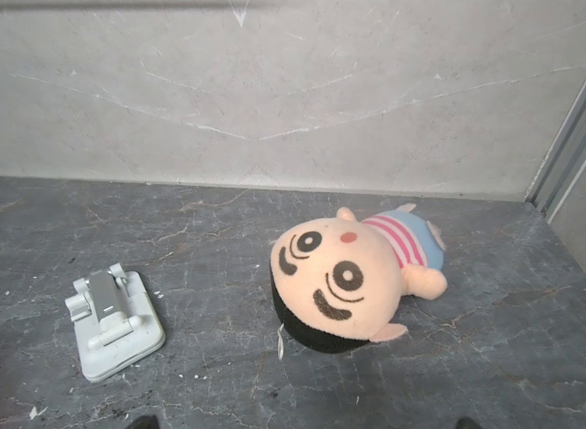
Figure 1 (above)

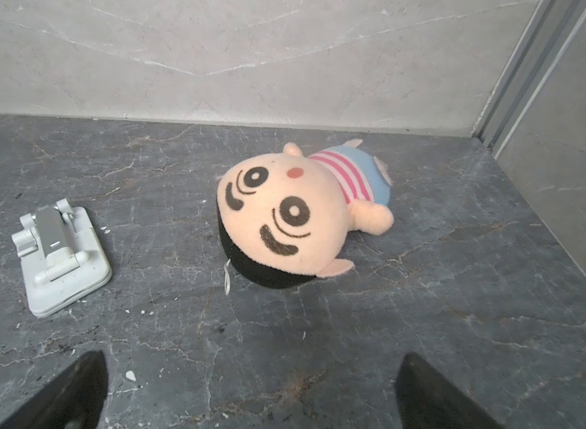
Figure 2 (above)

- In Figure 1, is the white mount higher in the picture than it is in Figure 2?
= no
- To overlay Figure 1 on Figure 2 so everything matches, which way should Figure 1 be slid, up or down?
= up
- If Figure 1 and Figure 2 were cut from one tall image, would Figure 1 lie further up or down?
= up
